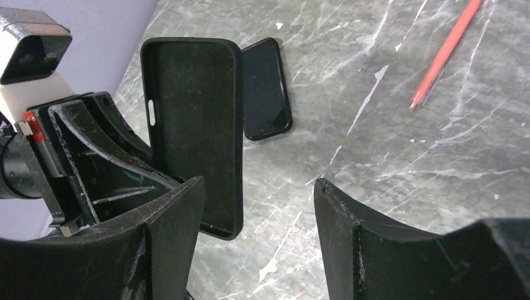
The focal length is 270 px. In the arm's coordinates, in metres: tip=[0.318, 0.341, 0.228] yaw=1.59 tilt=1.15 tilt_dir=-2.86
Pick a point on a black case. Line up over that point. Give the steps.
Black case: at (192, 65)
Going straight down, the gripper lands at: (353, 195)
Error right in the picture ≈ -0.047 m
Error up in the picture ≈ 0.079 m
Picture right, in the arm's axes = (cos(yaw), sin(yaw)) = (cos(1.59), sin(1.59)) = (-0.019, 1.000)
Picture up, in the arm's axes = (-sin(yaw), cos(yaw)) = (-1.000, -0.019)
Move = error right * picture right + error up * picture up = -0.047 * (-0.019, 1.000) + 0.079 * (-1.000, -0.019) = (-0.078, -0.049) m
Target = tip + move = (0.318, 0.341) + (-0.078, -0.049) = (0.240, 0.292) m
Distance to move = sqrt((-0.078)^2 + (-0.049)^2) = 0.092 m
Lined up already (within 0.02 m)? 0.092 >= 0.02, so no
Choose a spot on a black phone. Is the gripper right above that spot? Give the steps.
Black phone: at (267, 115)
Going straight down, the gripper lands at: (353, 195)
Error right in the picture ≈ -0.111 m
Error up in the picture ≈ 0.115 m
Picture right, in the arm's axes = (cos(yaw), sin(yaw)) = (cos(1.59), sin(1.59)) = (-0.019, 1.000)
Picture up, in the arm's axes = (-sin(yaw), cos(yaw)) = (-1.000, -0.019)
Move = error right * picture right + error up * picture up = -0.111 * (-0.019, 1.000) + 0.115 * (-1.000, -0.019) = (-0.113, -0.113) m
Target = tip + move = (0.318, 0.341) + (-0.113, -0.113) = (0.205, 0.228) m
Distance to move = sqrt((-0.113)^2 + (-0.113)^2) = 0.160 m
Lined up (within 0.02 m)? 0.160 >= 0.02, so no
